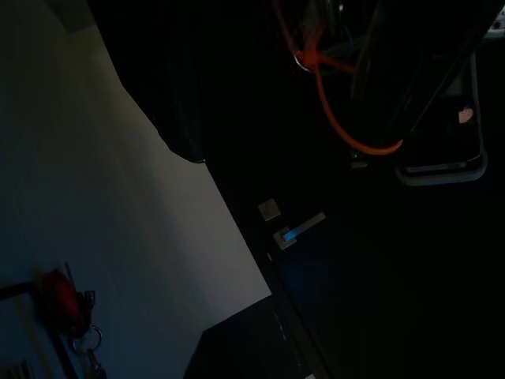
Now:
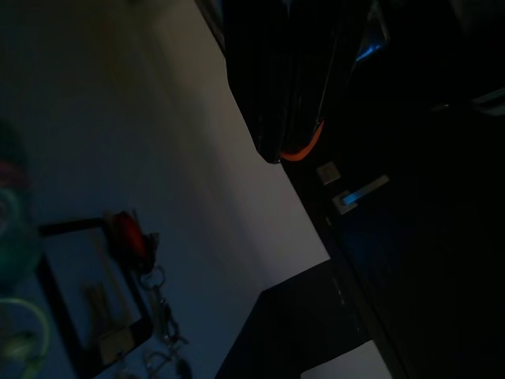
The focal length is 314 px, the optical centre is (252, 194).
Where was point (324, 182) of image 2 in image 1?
[265, 219]
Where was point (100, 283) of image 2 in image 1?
[24, 360]
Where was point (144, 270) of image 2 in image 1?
[77, 334]
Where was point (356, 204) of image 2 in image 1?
[295, 240]
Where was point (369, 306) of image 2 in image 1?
[309, 340]
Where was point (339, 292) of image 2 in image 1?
[281, 327]
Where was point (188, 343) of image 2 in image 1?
out of view
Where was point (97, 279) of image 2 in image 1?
[21, 355]
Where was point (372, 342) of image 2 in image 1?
[312, 376]
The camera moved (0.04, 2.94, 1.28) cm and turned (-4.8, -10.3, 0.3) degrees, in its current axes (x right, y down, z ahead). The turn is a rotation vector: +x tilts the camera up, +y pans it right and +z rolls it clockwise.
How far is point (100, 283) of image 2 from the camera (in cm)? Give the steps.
Same point in image 1: (24, 360)
Lens distortion: small
With the camera's turn undone = (24, 360) rotated by (4.8, 10.3, -0.3) degrees = (108, 314)
Shift in y = 314 − 283 = 31 px
Pixels from centre = 314 − 194 = 120 px
Depth = (focal length × move down − pixels from centre × move ahead) / shift = (314 × 2.94 − 120 × 1.28) / 31 = (923.16 − 153.6) / 31 = 769.56 / 31 = 24.8 cm
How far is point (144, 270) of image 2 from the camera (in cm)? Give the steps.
Same point in image 1: (77, 334)
Lens distortion: small
With the camera's turn undone = (77, 334) rotated by (4.8, 10.3, -0.3) degrees = (150, 295)
Shift in y = 295 − 270 = 25 px
Pixels from centre = 295 − 194 = 101 px
Depth = (focal length × move down − pixels from centre × move ahead) / shift = (314 × 2.94 − 101 × 1.28) / 25 = (923.16 − 129.28) / 25 = 793.88 / 25 = 31.8 cm
